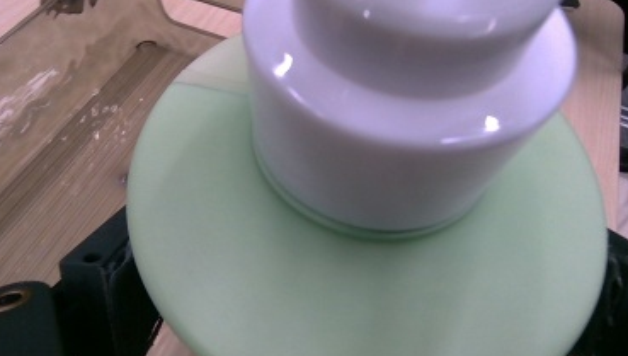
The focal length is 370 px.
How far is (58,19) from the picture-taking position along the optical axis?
248 millimetres

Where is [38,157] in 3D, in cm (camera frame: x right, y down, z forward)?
(-20.4, -1.5, 26.5)

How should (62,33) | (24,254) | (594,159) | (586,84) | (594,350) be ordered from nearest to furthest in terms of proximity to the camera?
(594,350)
(24,254)
(62,33)
(594,159)
(586,84)

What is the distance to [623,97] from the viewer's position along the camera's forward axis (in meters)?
0.364

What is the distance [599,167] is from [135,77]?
1.244ft

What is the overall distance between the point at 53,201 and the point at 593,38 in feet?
1.593

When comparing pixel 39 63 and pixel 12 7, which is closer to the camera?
pixel 39 63

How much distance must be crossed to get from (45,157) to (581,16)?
500 millimetres

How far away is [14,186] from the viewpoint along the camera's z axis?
0.830 feet

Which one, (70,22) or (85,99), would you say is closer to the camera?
(70,22)

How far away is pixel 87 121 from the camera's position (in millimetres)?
284

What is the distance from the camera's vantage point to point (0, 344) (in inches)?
2.01

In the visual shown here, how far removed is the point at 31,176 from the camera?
25.8cm

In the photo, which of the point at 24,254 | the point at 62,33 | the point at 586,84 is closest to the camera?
the point at 24,254

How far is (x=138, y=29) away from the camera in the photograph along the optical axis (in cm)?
31.7

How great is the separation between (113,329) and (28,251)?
22.5 cm

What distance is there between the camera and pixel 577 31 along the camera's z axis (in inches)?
14.35

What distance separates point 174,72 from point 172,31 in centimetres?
3.3

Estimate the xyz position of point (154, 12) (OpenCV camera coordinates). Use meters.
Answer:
(-0.132, -0.136, 0.301)

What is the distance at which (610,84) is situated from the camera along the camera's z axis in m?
0.330

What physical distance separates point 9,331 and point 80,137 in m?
0.265

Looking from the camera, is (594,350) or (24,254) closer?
(594,350)

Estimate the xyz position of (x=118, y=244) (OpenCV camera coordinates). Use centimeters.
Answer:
(-3.7, 1.3, 6.9)
